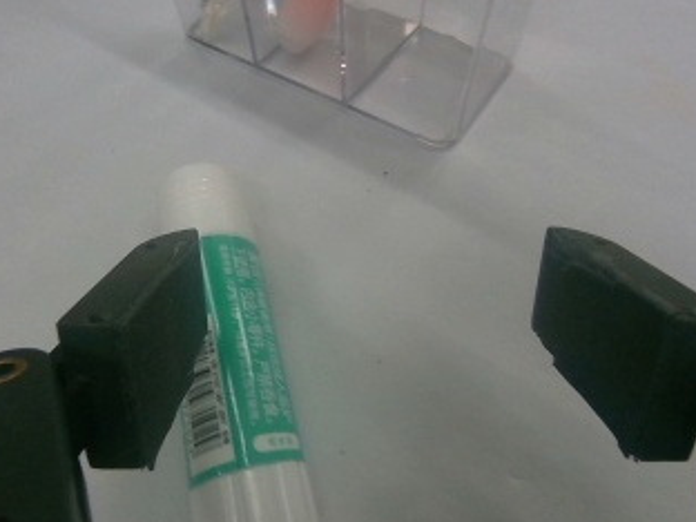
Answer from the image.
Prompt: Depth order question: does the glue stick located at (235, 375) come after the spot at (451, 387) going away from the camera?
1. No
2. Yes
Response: 1.

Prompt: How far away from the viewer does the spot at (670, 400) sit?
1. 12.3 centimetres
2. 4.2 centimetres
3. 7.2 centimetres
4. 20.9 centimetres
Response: 3.

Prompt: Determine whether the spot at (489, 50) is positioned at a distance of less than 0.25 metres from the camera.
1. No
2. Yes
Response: 2.

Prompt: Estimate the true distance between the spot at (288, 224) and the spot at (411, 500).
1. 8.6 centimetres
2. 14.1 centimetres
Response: 1.

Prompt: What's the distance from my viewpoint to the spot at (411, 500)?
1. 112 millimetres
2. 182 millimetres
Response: 1.

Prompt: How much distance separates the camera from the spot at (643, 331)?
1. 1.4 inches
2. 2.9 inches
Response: 2.

